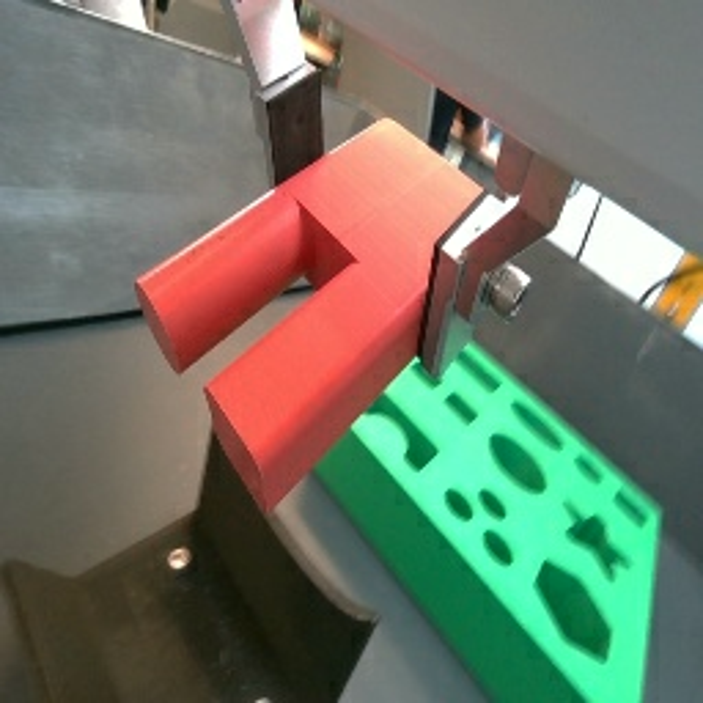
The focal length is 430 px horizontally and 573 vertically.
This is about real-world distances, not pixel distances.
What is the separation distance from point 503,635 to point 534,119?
0.25 m

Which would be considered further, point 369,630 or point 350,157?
point 369,630

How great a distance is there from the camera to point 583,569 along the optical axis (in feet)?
0.97

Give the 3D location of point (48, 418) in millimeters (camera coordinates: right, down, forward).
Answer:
(-192, 33, 276)

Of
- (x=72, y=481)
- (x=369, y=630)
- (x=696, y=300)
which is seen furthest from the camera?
(x=696, y=300)

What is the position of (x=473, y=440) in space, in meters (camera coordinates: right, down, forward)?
(0.107, 0.055, 0.353)

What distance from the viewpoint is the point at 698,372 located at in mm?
451

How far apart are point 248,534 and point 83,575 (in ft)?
0.28

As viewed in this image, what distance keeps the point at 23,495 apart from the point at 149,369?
11.6 cm

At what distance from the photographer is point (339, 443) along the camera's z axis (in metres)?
0.32

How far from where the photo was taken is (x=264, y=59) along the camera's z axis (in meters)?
0.14

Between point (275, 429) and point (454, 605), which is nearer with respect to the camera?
point (275, 429)

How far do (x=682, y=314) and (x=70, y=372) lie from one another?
0.62m

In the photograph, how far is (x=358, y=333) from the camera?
0.11m

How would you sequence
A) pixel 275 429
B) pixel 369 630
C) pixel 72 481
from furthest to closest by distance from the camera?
pixel 72 481
pixel 369 630
pixel 275 429

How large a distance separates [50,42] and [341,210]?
360mm

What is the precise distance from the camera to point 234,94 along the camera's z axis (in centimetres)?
48.9

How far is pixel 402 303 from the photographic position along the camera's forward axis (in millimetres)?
120

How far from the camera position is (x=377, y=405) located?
0.36 metres

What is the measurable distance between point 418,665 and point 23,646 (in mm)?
204

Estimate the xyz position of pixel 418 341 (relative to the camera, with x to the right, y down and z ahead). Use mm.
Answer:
(23, -2, 132)

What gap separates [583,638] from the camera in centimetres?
28.4
